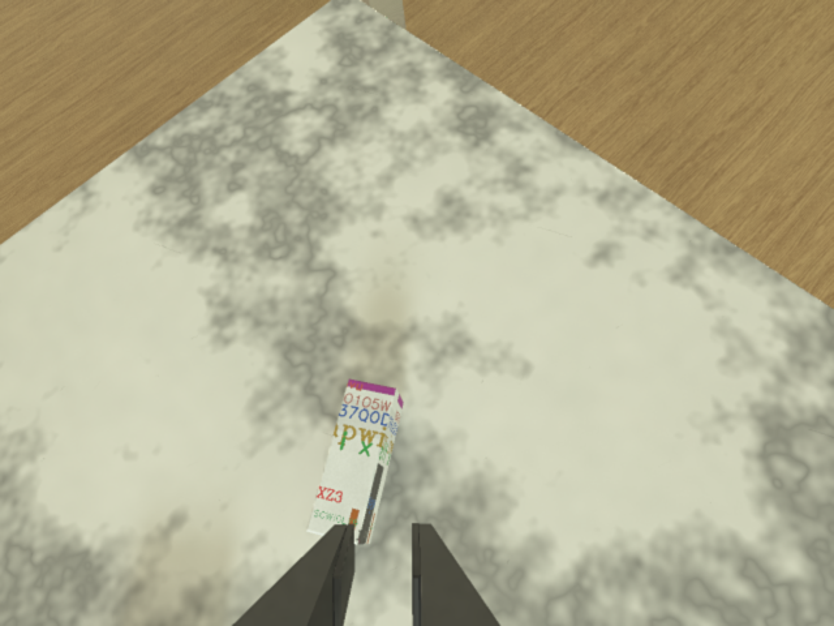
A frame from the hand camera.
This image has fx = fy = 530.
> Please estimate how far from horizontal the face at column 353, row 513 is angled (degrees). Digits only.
0
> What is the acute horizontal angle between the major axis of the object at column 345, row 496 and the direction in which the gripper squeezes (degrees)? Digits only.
76
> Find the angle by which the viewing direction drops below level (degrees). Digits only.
67
